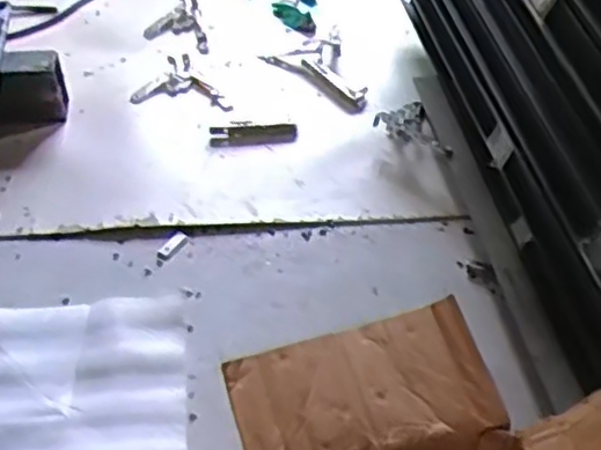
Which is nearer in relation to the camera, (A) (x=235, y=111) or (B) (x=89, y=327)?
(B) (x=89, y=327)

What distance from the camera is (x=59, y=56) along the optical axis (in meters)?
1.281

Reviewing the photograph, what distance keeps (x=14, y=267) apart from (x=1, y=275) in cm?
2.0

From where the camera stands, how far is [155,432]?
0.921 meters

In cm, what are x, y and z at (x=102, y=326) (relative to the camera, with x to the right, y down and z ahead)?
(-25.8, 13.4, 101.9)

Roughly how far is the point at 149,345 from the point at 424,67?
2.343 ft

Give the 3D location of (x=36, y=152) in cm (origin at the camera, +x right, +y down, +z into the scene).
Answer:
(-42.3, -11.6, 127.3)

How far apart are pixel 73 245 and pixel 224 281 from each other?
0.229 metres

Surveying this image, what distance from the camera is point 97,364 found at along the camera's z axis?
975mm

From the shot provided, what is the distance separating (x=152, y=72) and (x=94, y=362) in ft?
1.897

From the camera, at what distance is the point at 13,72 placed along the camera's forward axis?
1.258 meters

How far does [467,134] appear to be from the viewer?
3.746 ft

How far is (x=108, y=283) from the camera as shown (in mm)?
1087

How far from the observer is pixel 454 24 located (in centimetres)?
110.8

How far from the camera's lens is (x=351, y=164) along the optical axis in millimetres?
1236

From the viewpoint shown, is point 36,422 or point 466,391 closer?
point 466,391

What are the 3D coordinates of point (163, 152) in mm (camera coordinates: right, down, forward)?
(-214, -114, 1235)

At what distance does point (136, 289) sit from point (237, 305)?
0.140 metres

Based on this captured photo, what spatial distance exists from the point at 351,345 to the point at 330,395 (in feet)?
0.192

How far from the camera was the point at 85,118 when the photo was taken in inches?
49.60

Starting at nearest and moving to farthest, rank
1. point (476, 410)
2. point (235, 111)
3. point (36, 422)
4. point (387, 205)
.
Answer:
point (476, 410) → point (36, 422) → point (387, 205) → point (235, 111)

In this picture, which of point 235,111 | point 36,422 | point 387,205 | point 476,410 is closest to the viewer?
point 476,410

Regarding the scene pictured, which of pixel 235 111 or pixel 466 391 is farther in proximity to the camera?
pixel 235 111
